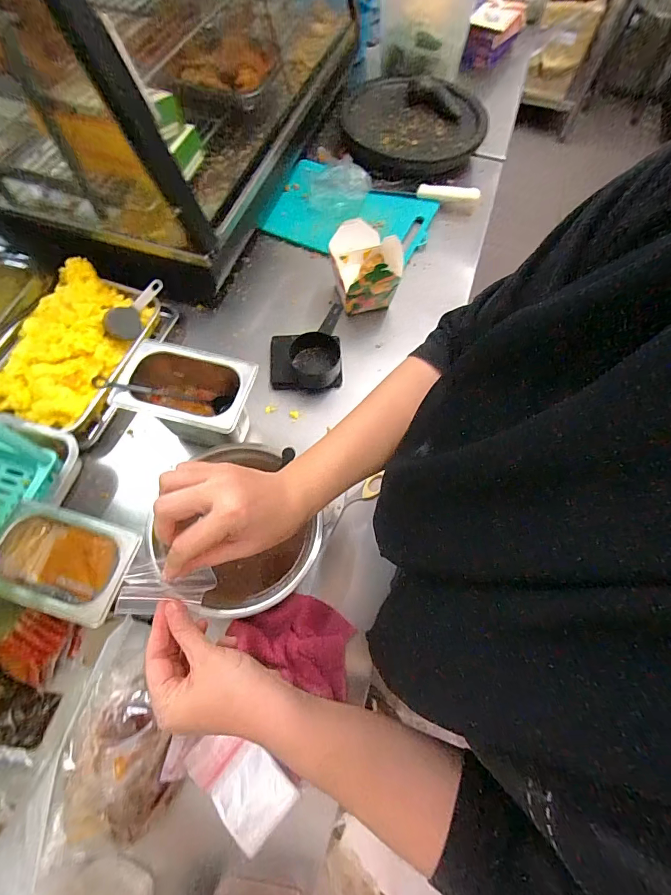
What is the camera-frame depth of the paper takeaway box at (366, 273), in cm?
76.5
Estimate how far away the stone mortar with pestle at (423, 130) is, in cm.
97.3
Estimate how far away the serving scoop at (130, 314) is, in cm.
71.3
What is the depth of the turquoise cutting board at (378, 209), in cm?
89.2
